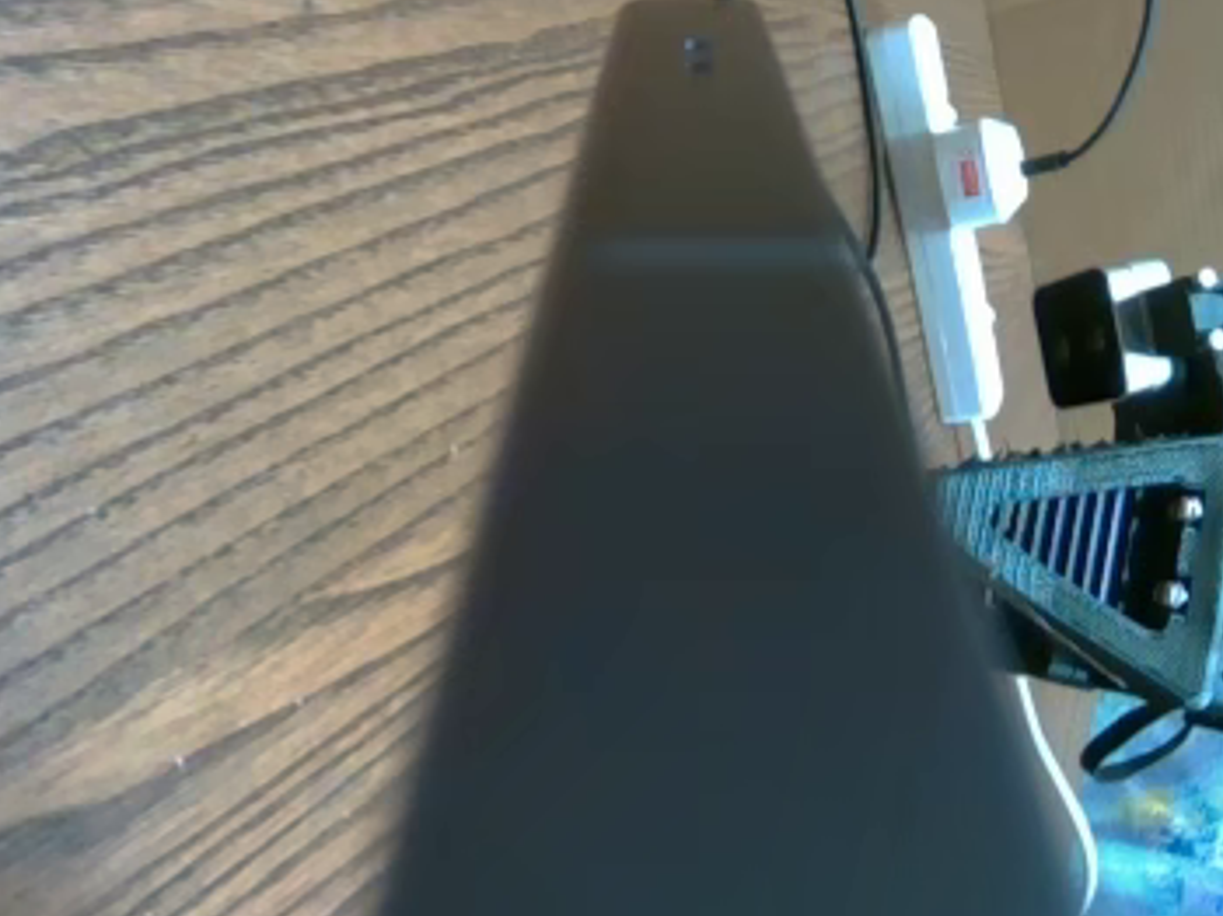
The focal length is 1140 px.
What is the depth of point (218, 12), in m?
0.190
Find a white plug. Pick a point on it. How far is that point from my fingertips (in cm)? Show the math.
Where the fingertips would meet: at (690, 830), depth ≈ 9.5 cm
White plug: at (959, 180), depth ≈ 54.6 cm
Forward = object depth - fingertip depth = 54.6 - 9.5 = 45.1 cm
Right of the fingertips ≈ 12.5 cm
Down from the fingertips ≈ -15.3 cm
Distance = √(forward² + right² + down²) = √(45.1² + 12.5² + (-15.3)²) = 49.2 cm
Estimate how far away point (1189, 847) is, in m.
1.072
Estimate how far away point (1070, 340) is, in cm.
35.4
